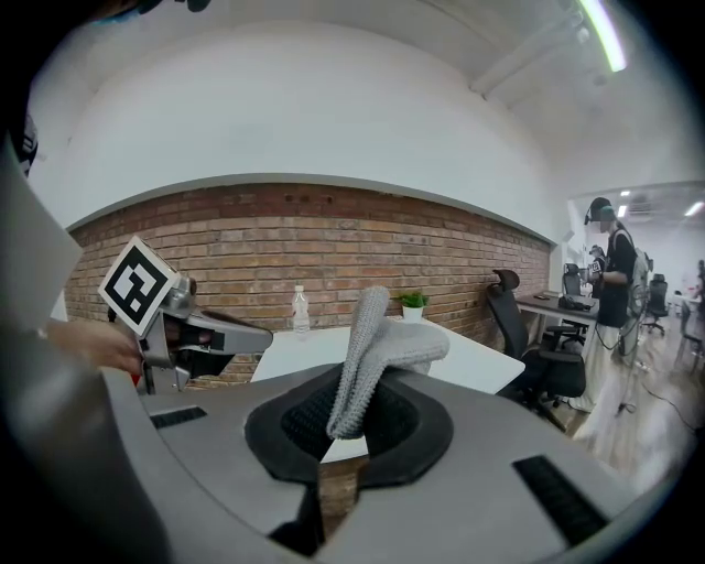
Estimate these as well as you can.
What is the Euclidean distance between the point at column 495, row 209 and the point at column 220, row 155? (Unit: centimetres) 157.6 centimetres.
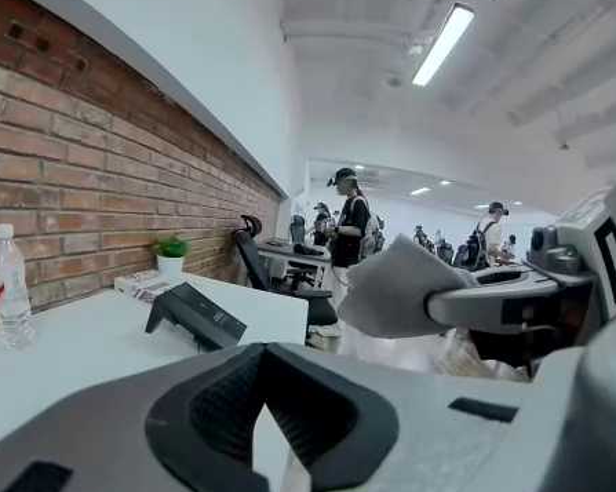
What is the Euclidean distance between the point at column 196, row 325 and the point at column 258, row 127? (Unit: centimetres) 130.8 centimetres.
